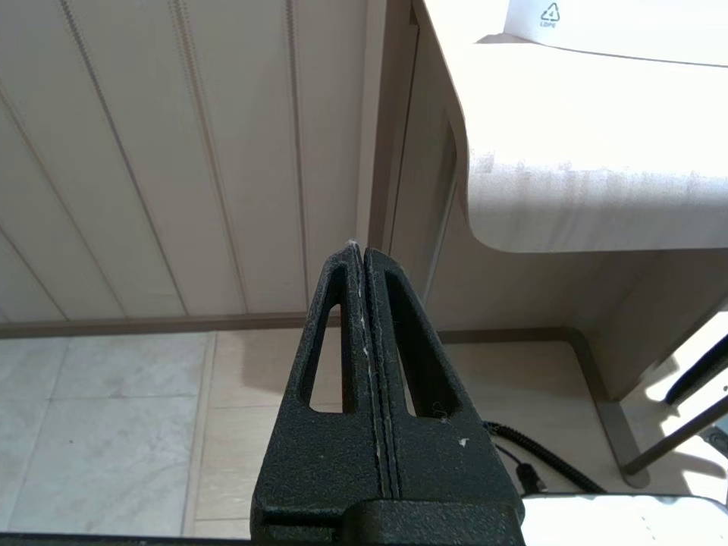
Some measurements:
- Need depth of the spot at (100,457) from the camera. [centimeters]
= 92.3
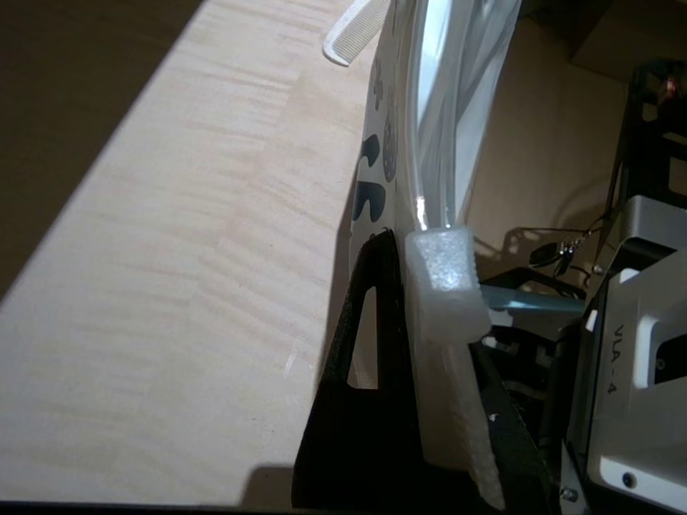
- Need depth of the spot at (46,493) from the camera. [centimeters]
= 19.4
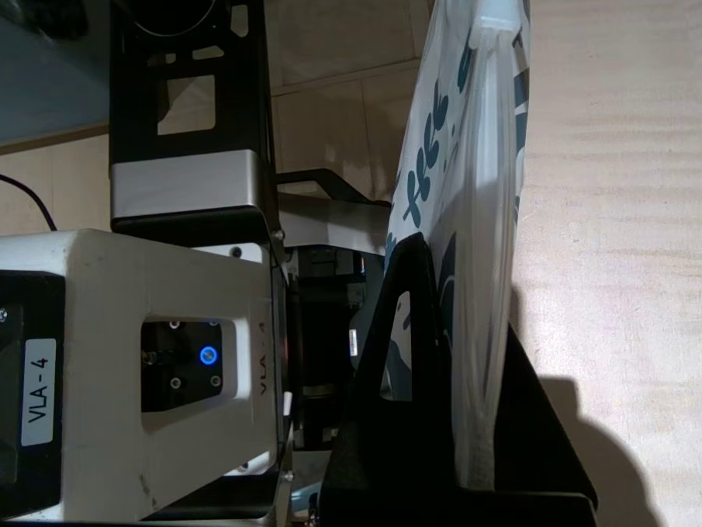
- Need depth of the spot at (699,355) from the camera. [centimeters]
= 23.2
